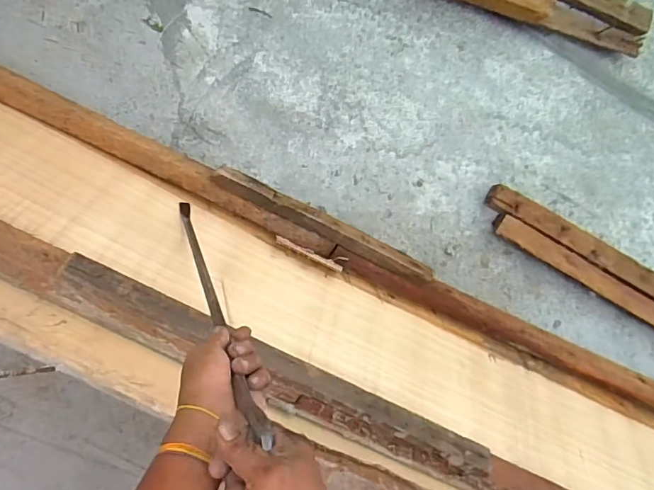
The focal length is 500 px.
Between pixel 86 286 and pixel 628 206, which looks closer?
pixel 86 286

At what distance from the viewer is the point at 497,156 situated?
1260 mm

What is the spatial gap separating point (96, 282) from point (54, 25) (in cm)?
66.9

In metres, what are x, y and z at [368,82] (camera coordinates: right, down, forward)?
(0.099, -0.388, 1.195)

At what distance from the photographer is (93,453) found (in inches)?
39.61

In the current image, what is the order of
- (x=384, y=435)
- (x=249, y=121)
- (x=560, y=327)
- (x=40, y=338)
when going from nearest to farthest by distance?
(x=40, y=338), (x=384, y=435), (x=249, y=121), (x=560, y=327)

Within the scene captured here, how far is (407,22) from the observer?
1232 millimetres

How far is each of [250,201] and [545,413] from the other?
0.770 meters

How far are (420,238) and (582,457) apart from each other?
55.8 centimetres

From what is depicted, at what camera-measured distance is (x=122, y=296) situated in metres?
0.733

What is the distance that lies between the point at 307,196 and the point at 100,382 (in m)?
0.611

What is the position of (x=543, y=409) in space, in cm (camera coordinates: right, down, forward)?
(46.1, 35.3, 109.3)

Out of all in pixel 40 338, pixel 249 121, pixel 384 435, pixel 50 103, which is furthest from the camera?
pixel 249 121

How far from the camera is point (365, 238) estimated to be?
3.452ft

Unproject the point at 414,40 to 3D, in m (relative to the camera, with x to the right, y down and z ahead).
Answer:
(0.212, -0.503, 1.232)

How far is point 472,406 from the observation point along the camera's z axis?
1.019 meters

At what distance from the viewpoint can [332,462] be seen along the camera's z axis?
72.4 cm

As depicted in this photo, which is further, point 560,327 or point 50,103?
point 560,327

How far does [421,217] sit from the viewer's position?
47.15 inches

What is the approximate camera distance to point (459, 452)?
32.83 inches

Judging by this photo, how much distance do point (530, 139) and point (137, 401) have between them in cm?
108.9

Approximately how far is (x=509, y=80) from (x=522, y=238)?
411 mm

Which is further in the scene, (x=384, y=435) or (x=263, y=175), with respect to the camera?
(x=263, y=175)
